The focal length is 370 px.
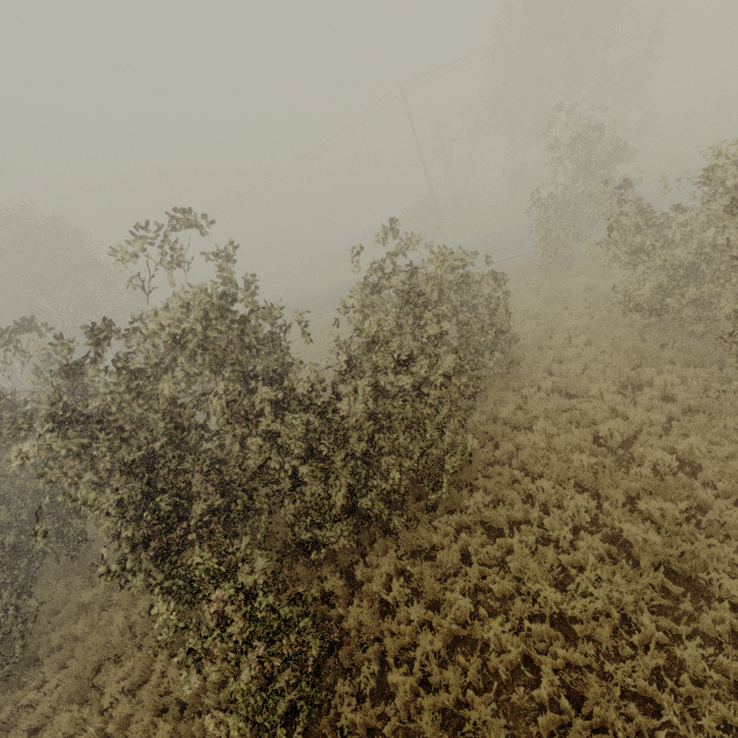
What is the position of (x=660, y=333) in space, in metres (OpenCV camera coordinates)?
(7.93, -0.97, 10.14)

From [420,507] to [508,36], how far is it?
3280 centimetres

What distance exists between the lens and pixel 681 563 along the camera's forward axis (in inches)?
226

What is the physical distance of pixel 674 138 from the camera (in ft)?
93.2

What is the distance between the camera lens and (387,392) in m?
8.82

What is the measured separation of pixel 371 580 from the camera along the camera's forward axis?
7.53 m

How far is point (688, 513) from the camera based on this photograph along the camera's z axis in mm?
6526

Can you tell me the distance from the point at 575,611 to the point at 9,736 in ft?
37.0

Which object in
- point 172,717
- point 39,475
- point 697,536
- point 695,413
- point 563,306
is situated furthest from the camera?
point 563,306

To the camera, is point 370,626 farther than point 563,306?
No

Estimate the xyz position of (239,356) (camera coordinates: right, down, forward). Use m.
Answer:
(-2.74, -0.26, 7.93)

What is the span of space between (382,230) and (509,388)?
250 inches

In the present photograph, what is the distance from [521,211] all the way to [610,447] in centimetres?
2649

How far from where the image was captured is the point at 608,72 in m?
24.2

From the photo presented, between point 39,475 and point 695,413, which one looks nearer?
point 39,475

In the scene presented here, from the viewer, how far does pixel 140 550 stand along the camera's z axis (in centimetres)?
719

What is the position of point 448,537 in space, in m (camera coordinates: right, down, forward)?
(1.65, 3.48, 7.70)

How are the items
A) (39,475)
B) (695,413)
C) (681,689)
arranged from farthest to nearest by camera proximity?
(695,413) > (39,475) > (681,689)

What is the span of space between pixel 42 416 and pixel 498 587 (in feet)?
36.2

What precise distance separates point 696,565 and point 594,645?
6.42 feet

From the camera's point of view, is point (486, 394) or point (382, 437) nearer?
point (382, 437)

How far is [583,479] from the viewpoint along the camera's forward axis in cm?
773
